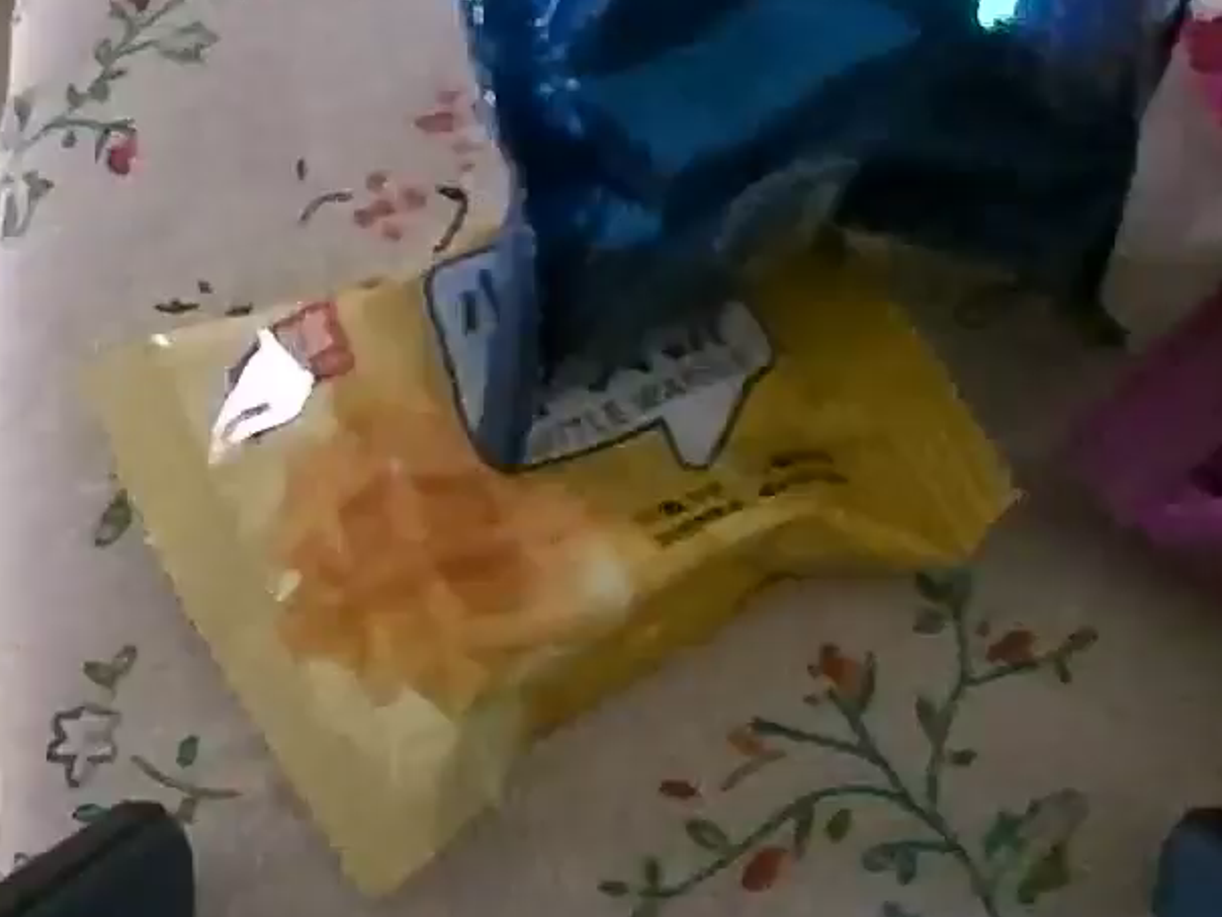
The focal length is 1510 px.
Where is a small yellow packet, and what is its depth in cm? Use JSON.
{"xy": [407, 606], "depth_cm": 14.8}
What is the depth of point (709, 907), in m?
0.152
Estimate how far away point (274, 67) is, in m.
0.198
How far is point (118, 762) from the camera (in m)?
0.158
